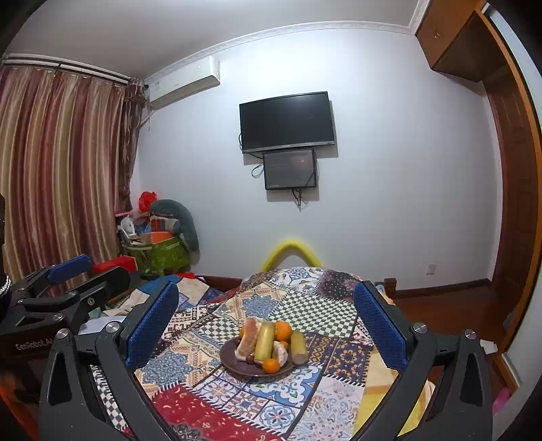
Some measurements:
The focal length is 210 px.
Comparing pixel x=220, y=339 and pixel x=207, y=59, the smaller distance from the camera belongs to pixel x=220, y=339.
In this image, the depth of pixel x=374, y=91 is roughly 1.26 m.
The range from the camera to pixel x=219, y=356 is 0.43 m.
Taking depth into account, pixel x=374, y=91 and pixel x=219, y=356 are 1.89 m apart.
